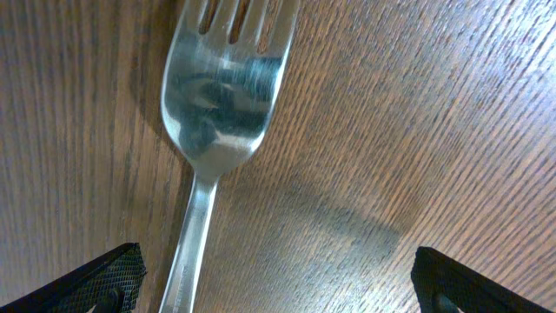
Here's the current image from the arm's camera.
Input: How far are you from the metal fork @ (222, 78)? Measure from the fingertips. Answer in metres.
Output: About 0.060 metres from the metal fork @ (222, 78).
